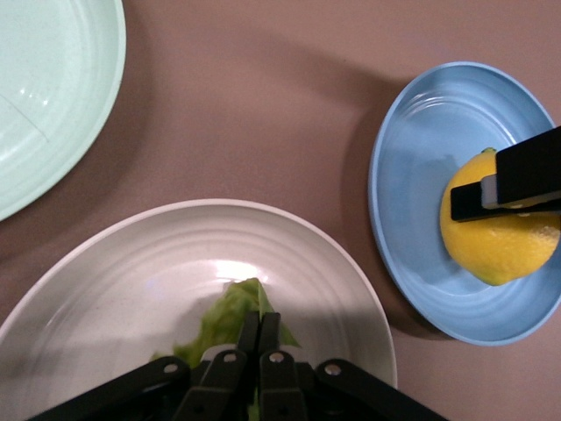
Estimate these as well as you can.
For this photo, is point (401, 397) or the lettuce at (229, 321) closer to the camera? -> point (401, 397)
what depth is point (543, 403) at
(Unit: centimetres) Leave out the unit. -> 26.9
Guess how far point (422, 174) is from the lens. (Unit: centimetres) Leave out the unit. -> 24.1
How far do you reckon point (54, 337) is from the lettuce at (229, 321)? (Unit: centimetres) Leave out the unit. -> 7.6
